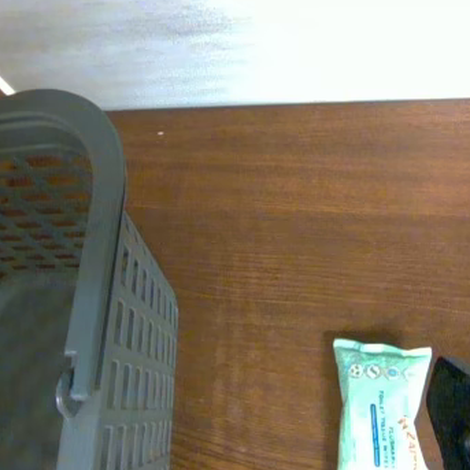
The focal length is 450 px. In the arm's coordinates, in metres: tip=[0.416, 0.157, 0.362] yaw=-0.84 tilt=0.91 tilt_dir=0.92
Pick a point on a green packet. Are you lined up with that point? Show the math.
Green packet: at (382, 370)
Going straight down, the gripper lands at: (301, 421)
Offset right in the picture ≈ 0.076 m
Offset up in the picture ≈ 0.042 m
Picture right, in the arm's axes = (cos(yaw), sin(yaw)) = (cos(-0.84), sin(-0.84)) = (0.667, -0.745)
Picture up, in the arm's axes = (-sin(yaw), cos(yaw)) = (0.745, 0.667)
Move = offset right * picture right + offset up * picture up = 0.076 * (0.667, -0.745) + 0.042 * (0.745, 0.667) = (0.082, -0.029) m
Target = tip + move = (0.416, 0.157) + (0.082, -0.029) = (0.498, 0.128) m
Length of the move = sqrt(0.082^2 + (-0.029)^2) = 0.087 m
Lined up (within 0.02 m)? 0.087 >= 0.02, so no
